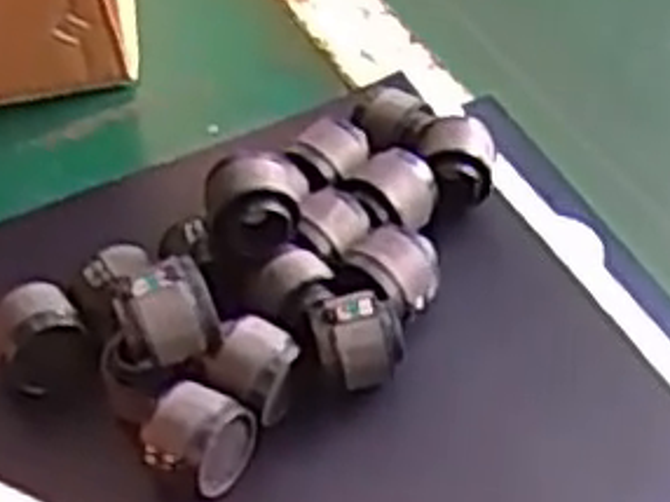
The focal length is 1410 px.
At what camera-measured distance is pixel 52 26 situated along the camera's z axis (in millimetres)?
548

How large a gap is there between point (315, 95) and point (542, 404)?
18.0 cm

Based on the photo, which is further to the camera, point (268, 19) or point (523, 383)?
point (268, 19)

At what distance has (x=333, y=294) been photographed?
1.492 feet

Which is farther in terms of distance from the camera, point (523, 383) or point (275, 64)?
point (275, 64)

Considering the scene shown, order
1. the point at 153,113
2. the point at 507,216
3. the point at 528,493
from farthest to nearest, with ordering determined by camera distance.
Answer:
the point at 153,113
the point at 507,216
the point at 528,493

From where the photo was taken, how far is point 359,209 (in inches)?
19.02

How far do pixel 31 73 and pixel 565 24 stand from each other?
8.90 inches

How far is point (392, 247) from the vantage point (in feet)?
1.510

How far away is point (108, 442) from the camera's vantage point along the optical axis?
0.458 meters

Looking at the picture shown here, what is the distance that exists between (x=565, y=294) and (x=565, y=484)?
71 mm

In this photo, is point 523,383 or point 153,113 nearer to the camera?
point 523,383

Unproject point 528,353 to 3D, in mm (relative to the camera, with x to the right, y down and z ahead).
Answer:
(64, 34, 463)

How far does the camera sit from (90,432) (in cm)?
45.9

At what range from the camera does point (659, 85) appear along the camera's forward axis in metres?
0.565

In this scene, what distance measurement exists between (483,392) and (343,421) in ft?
0.152

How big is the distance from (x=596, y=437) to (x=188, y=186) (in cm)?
18.4

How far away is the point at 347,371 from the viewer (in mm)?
441

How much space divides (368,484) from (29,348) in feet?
0.377

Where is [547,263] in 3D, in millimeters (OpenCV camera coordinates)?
(74, 5, 486)

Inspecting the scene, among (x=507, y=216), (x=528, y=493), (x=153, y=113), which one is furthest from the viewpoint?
(x=153, y=113)

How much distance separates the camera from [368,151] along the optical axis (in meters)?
0.501

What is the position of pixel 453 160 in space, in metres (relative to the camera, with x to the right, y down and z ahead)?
(0.041, -0.032, 0.491)
